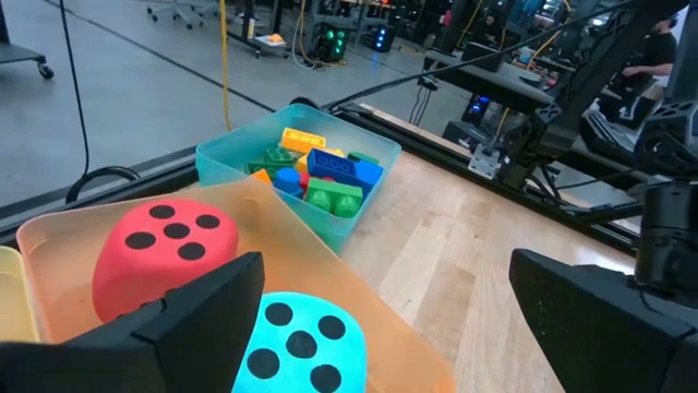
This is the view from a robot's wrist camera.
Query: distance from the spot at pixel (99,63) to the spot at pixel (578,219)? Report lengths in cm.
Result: I'd say 326.2 cm.
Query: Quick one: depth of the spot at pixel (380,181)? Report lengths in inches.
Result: Close to 17.4 in.
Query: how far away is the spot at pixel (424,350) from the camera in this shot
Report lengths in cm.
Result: The depth is 24.7 cm.
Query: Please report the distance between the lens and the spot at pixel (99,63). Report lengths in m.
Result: Around 2.655 m.
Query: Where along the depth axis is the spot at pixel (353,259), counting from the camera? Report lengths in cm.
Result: Estimated at 40.0 cm.
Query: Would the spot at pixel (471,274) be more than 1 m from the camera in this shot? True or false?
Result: false
